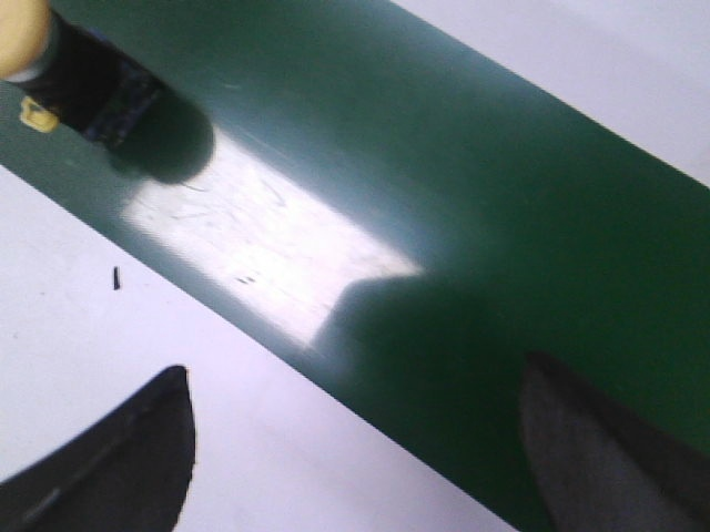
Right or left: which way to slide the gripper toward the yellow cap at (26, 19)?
left
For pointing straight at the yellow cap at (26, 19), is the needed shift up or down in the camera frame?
up
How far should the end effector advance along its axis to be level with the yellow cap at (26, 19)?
7.6 cm
